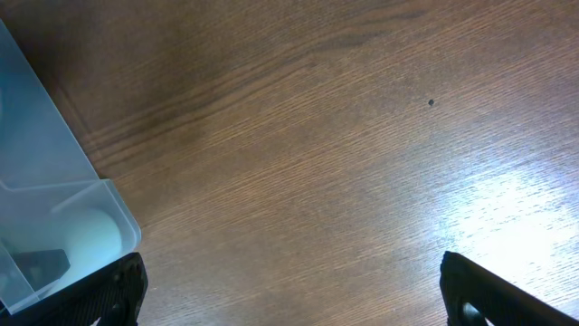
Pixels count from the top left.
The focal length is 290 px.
How far apart sideways are the gripper tips and the container at (69, 227), and in what direction (cm)?
=> Left by 22.6 cm
how far in front of the tool tip is the container at (69, 227), along the approach
[cm]
=> Approx. 17.2 cm
